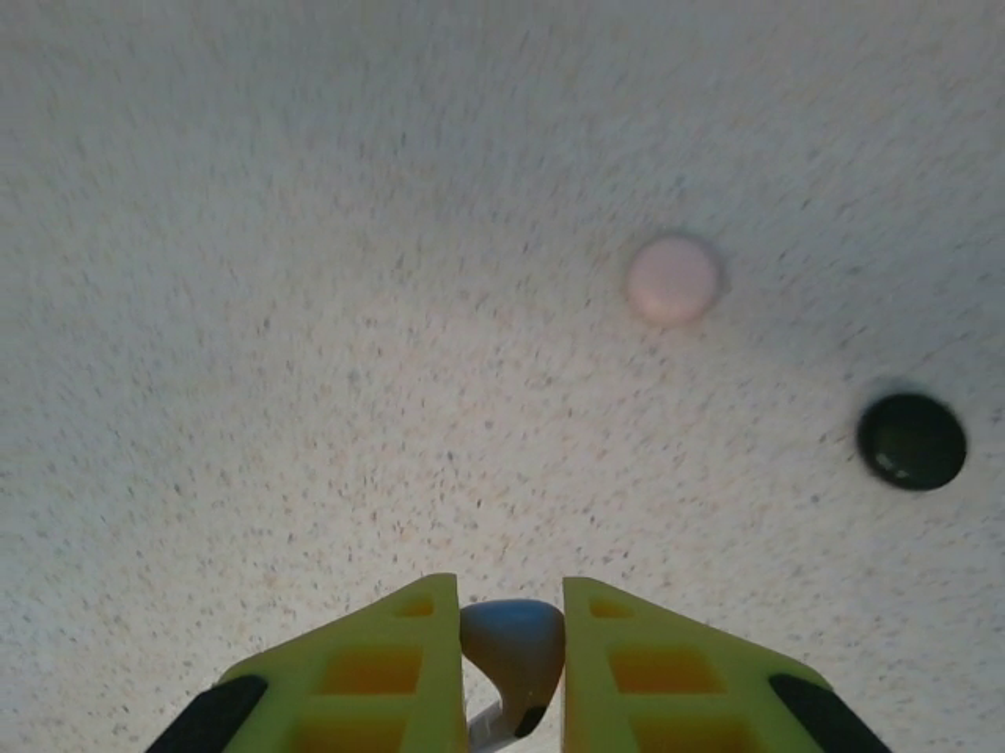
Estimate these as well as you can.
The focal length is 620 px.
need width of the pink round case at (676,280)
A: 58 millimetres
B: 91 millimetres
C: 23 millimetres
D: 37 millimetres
A
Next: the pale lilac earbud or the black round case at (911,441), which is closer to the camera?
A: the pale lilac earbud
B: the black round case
A
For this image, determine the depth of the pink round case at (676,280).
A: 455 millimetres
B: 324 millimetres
B
